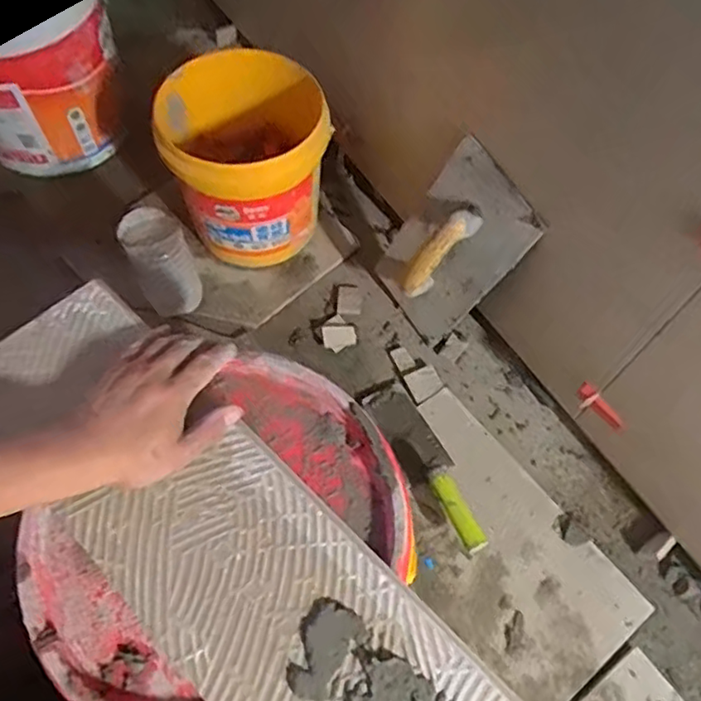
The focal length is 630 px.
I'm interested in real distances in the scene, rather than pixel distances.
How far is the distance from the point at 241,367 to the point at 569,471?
1.864 ft

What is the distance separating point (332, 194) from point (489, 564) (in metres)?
0.70

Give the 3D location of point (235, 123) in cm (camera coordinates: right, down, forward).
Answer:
(-19.4, -38.2, 106.1)

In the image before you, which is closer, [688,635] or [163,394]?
[163,394]

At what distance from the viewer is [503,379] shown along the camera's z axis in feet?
3.31

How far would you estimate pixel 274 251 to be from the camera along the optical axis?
1.07 metres

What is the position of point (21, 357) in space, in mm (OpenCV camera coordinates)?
(-308, 7, 588)

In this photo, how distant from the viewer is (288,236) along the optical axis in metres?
1.06

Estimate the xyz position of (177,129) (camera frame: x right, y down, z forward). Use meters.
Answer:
(-0.264, -0.337, 0.961)

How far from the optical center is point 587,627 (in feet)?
2.67

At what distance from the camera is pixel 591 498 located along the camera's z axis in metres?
0.91

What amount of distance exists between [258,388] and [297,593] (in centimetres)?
18.9

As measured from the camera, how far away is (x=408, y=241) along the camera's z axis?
100.0 centimetres

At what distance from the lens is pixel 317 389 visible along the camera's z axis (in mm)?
588

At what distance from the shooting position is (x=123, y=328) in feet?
1.94

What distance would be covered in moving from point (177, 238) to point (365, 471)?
0.48 metres

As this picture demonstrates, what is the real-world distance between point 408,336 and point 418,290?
10.7cm

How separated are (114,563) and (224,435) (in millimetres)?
128

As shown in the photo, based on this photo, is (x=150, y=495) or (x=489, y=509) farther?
(x=489, y=509)

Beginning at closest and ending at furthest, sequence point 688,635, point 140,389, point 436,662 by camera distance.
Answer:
point 436,662 < point 140,389 < point 688,635

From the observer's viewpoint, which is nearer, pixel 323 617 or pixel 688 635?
pixel 323 617

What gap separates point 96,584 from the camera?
19.76 inches

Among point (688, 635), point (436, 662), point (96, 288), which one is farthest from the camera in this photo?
point (688, 635)
